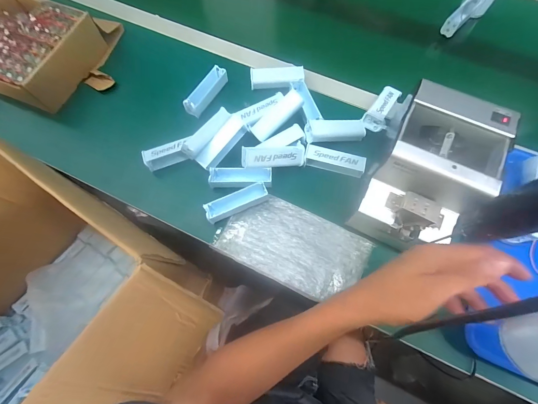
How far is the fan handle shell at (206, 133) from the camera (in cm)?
45.3
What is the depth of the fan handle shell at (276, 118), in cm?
46.3
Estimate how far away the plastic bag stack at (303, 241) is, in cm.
42.4
